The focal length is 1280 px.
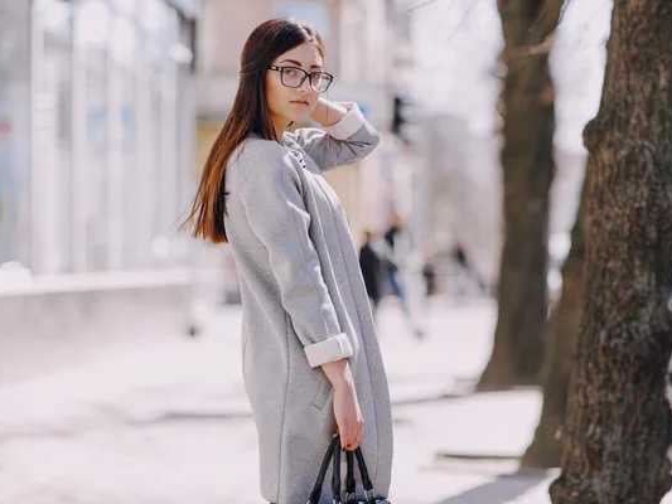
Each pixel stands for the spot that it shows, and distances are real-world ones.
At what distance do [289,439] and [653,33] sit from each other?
247 cm

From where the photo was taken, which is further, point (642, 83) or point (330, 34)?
point (330, 34)

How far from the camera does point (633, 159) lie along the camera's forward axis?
4.81 meters

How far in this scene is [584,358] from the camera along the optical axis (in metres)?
5.04

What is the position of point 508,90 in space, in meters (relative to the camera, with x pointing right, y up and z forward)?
(1.67, 1.57, 12.38)

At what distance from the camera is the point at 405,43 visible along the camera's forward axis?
217 ft

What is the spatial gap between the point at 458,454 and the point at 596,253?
364cm

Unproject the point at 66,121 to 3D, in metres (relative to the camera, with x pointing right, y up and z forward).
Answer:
(-2.92, 1.41, 13.90)

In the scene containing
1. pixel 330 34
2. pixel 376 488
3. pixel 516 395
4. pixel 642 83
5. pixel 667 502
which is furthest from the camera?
pixel 330 34

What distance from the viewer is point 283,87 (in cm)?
319

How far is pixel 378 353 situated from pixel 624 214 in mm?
1931

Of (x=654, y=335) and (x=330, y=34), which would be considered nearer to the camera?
(x=654, y=335)

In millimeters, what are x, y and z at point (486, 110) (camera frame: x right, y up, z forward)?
(3458, 3269, 29491)

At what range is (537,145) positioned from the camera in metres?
12.4

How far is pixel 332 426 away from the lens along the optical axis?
3096 millimetres

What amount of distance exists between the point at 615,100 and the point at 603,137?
15 centimetres

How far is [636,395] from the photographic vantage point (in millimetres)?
4920

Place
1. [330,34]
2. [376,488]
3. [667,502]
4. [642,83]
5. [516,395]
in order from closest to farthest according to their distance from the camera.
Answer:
[376,488], [642,83], [667,502], [516,395], [330,34]

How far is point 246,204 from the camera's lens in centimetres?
308

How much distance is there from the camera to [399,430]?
9659mm

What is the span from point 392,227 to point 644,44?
1500 centimetres

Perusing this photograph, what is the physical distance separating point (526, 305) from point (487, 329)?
10.2m

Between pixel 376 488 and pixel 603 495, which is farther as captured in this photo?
pixel 603 495
